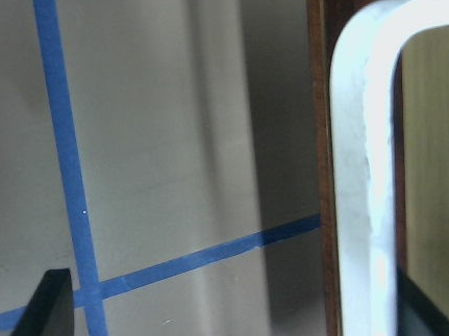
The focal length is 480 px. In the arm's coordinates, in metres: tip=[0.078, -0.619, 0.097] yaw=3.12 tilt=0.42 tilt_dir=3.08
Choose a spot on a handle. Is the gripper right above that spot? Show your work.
Handle: pixel (364, 163)
Where the gripper would land: (125, 193)
Gap right in the image ≈ 0.017 m
Gap up in the image ≈ 0.046 m
Image right, in the arm's axes = (cos(yaw), sin(yaw)) = (cos(3.12), sin(3.12)) = (-1.000, 0.022)
Image up, in the arm's axes = (-sin(yaw), cos(yaw)) = (-0.022, -1.000)
Move = gap right × image right + gap up × image up = 0.017 × (-1.000, 0.022) + 0.046 × (-0.022, -1.000) = (-0.018, -0.046) m
Goal = tip + move = (0.078, -0.619) + (-0.018, -0.046) = (0.060, -0.665) m
Length of the move = √((-0.018)² + (-0.046)²) = 0.049 m
Lined up (within 0.02 m)? 0.049 ≥ 0.02, so no
